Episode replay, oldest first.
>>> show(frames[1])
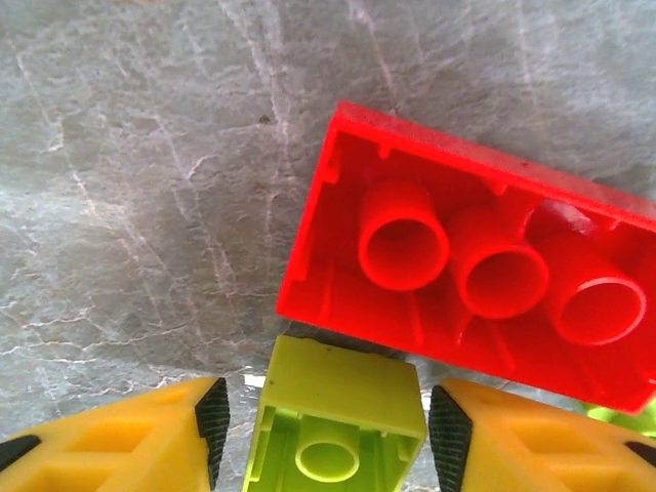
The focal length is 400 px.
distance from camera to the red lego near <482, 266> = 65 millimetres
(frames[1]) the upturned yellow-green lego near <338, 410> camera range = 74 millimetres
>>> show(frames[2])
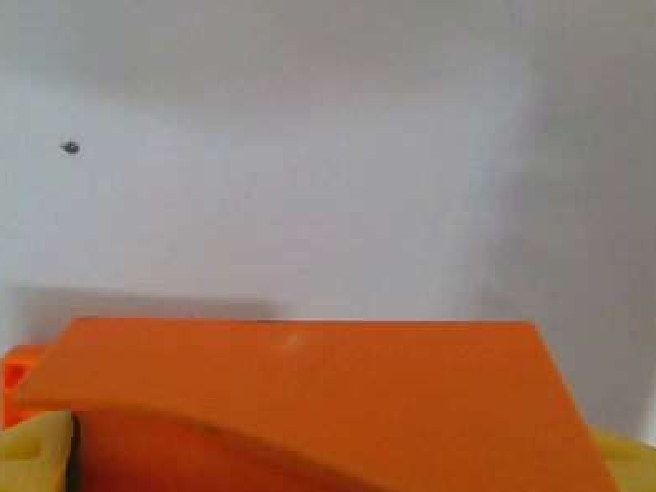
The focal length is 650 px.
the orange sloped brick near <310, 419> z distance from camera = 71 millimetres
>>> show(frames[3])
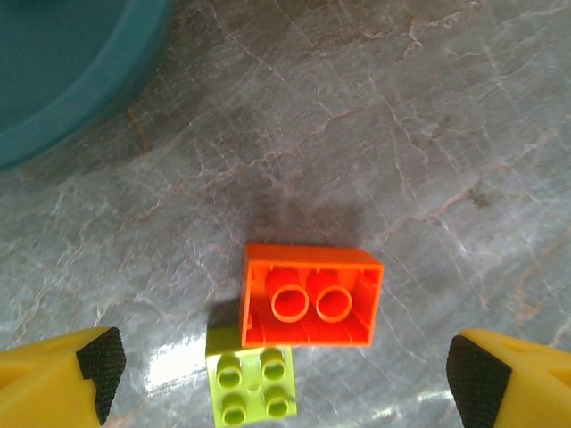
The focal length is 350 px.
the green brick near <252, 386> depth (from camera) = 129 millimetres
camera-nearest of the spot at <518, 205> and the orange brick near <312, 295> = The orange brick near <312, 295>
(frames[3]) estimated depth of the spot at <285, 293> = 129 millimetres
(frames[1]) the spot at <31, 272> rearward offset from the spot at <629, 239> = 22 millimetres
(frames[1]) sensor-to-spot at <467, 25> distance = 64 millimetres
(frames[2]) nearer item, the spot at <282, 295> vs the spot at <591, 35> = The spot at <591, 35>
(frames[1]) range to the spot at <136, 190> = 81 millimetres
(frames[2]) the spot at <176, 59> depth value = 147 millimetres
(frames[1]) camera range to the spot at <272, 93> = 71 millimetres
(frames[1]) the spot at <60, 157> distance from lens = 79 millimetres
